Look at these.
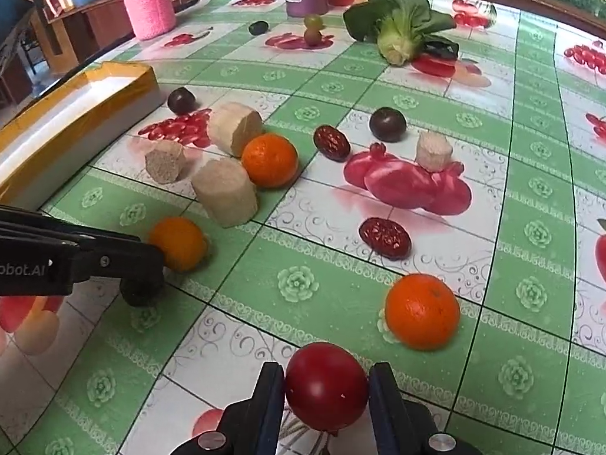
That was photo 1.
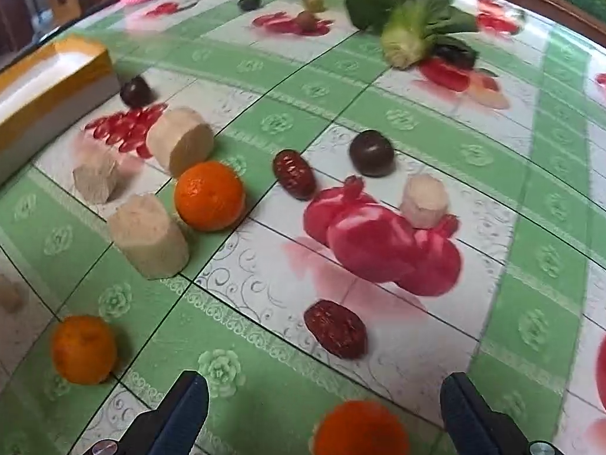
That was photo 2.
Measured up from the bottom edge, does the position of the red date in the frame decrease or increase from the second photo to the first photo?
Increase.

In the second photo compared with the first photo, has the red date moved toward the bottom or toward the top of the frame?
Toward the bottom.

